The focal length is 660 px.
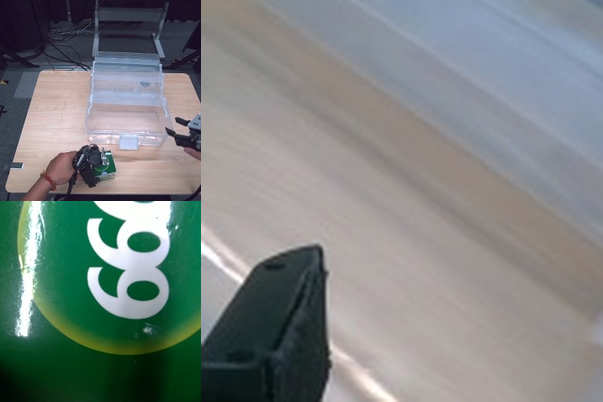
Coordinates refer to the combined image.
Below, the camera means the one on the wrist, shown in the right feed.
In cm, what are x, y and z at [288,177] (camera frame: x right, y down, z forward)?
(-5.7, -1.1, 33.5)

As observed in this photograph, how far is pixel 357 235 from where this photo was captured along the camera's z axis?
0.316 meters

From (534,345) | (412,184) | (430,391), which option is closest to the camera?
(430,391)

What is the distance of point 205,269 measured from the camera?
0.288m

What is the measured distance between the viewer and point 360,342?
0.275 meters

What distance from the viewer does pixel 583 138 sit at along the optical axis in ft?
1.279

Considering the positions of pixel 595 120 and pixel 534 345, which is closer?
pixel 534 345

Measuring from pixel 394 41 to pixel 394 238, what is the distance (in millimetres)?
157

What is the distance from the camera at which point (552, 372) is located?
28.0 centimetres

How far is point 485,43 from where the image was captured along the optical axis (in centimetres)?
42.9

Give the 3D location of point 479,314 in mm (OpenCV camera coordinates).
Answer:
(35, 52, 295)

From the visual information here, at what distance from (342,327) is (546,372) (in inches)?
3.54

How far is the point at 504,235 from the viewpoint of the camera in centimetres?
33.1

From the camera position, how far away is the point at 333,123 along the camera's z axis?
1.207ft

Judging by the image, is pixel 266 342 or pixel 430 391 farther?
pixel 430 391

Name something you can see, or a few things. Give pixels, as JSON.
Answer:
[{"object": "clear box", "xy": [433, 187]}]

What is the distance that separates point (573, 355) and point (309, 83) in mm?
213

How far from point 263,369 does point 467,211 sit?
0.893ft
